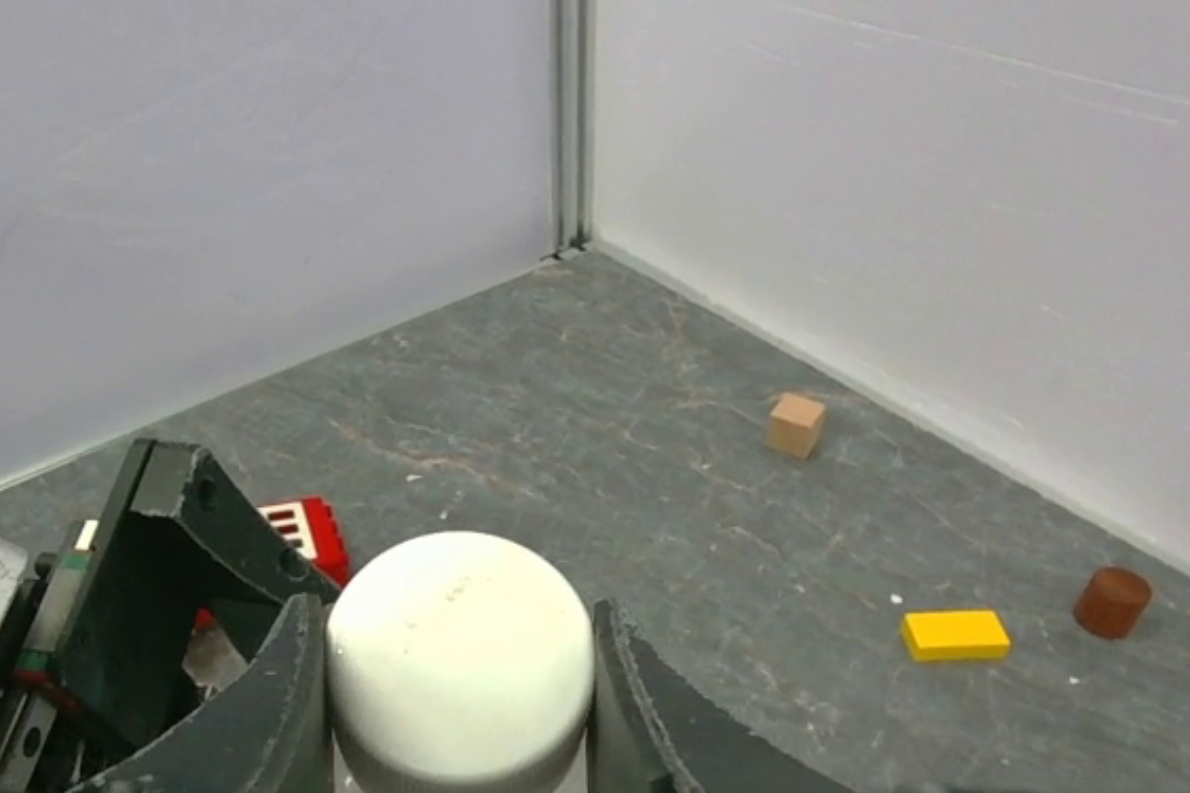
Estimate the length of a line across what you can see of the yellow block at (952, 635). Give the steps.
Real span ~ 5.5 cm
Opposite edges: (905, 638), (1007, 633)
Span in pixels = sqrt((1007 - 905)**2 + (638 - 633)**2) = 102 px
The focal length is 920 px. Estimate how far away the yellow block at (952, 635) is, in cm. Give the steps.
Depth = focal length * real span / span in pixels = 920 * 5.5 / 102 = 49.6 cm
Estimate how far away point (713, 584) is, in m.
0.558
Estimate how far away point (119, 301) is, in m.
0.731
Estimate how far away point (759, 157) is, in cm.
71.7
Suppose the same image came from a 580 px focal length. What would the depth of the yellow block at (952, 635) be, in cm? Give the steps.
Depth = focal length * real span / span in pixels = 580 * 5.5 / 102 = 31.3 cm
